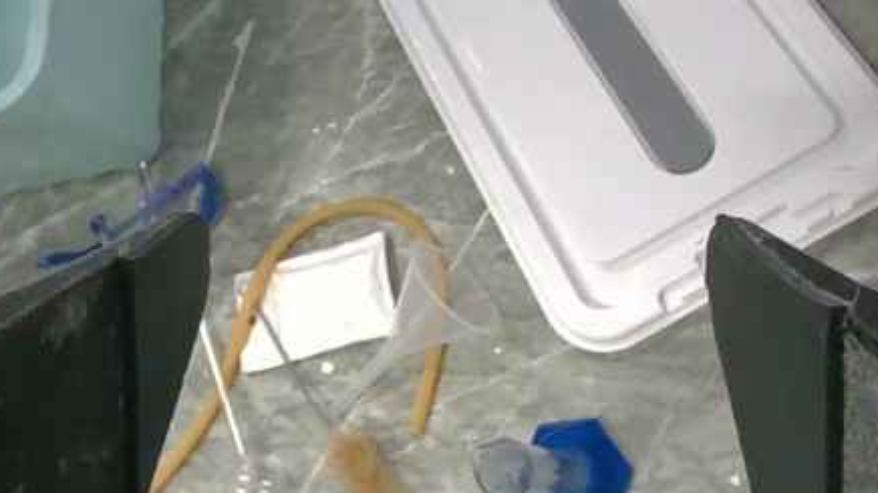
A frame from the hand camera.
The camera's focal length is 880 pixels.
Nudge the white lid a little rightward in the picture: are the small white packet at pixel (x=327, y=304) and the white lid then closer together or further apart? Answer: further apart
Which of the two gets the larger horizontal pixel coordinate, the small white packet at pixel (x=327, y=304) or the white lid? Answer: the white lid
